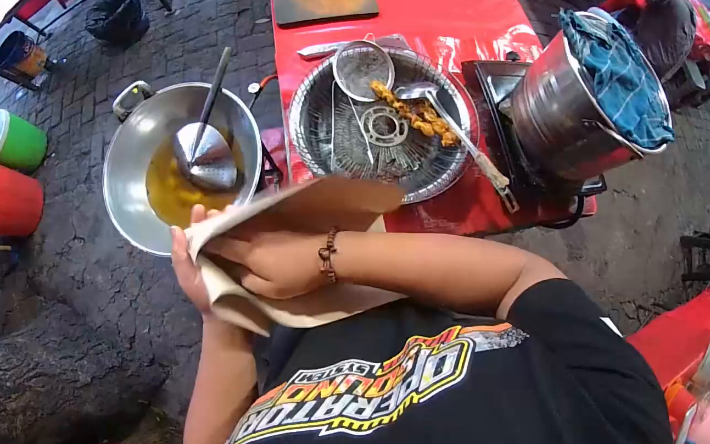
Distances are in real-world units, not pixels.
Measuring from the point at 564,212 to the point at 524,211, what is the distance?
0.12 m

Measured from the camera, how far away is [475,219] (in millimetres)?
705

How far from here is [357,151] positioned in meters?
0.71

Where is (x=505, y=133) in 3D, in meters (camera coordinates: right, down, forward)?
(0.325, -0.195, 0.656)

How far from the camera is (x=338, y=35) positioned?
2.567 ft

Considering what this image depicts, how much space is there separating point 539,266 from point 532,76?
382mm

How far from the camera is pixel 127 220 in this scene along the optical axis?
70.9cm

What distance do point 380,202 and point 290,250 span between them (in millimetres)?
166

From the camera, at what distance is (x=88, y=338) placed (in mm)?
1193

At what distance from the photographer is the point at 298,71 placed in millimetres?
761

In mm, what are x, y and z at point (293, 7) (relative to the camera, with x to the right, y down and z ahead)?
(-146, -584, 767)

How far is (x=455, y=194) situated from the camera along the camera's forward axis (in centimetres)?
72.1

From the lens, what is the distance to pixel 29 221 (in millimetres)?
1334

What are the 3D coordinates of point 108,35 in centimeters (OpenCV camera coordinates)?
(-137.4, -116.0, 134.8)

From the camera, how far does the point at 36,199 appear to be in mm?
1382

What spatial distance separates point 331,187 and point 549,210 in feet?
1.81

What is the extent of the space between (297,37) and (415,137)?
406 millimetres

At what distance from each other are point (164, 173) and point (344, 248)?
0.71 m
